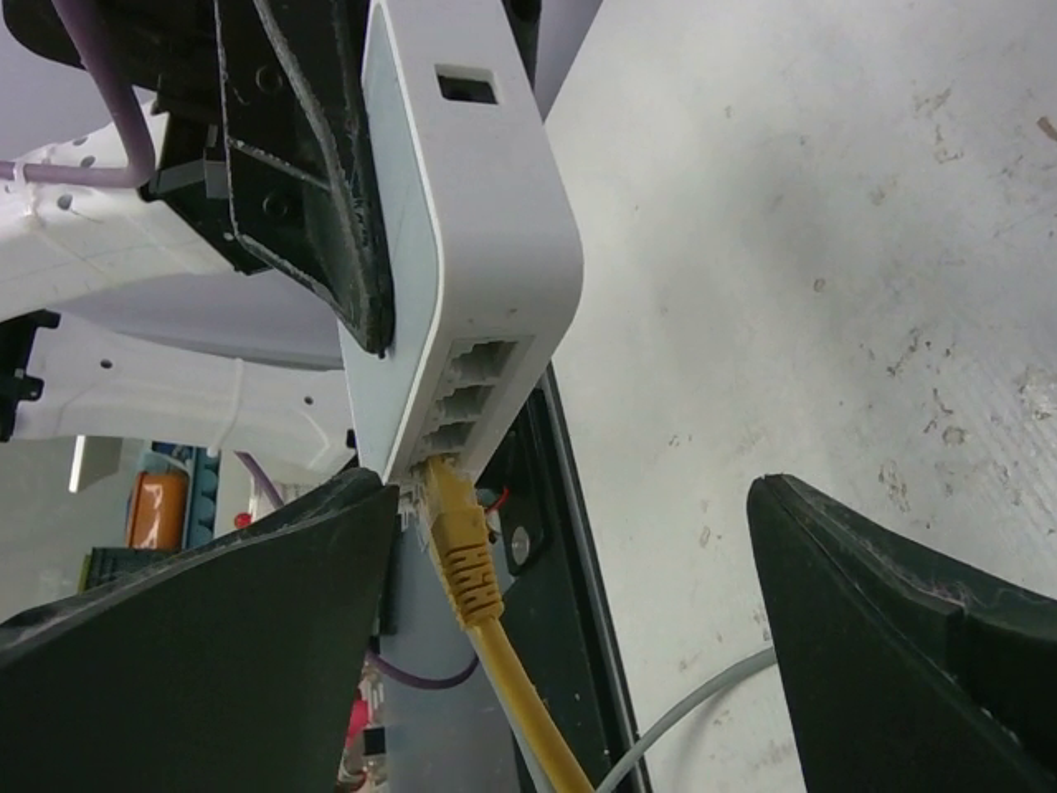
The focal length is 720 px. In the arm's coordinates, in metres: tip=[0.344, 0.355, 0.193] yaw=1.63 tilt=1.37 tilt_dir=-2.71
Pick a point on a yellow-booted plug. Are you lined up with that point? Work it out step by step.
Yellow-booted plug: at (455, 516)
Spot straight below the gripper: (1046, 523)
Offset right in the picture ≈ -0.008 m
Offset up in the picture ≈ -0.008 m
Picture right, in the arm's axes = (cos(yaw), sin(yaw)) = (cos(1.63), sin(1.63)) = (-0.059, 0.998)
Picture up, in the arm's axes = (-sin(yaw), cos(yaw)) = (-0.998, -0.059)
Move = offset right · picture right + offset up · picture up = -0.008 · (-0.059, 0.998) + (-0.008) · (-0.998, -0.059) = (0.008, -0.008) m
Target = tip + move = (0.344, 0.355) + (0.008, -0.008) = (0.352, 0.347) m
Length of the move = √(0.008² + (-0.008)²) = 0.011 m
Lined up (within 0.02 m)? 0.011 < 0.02, so yes
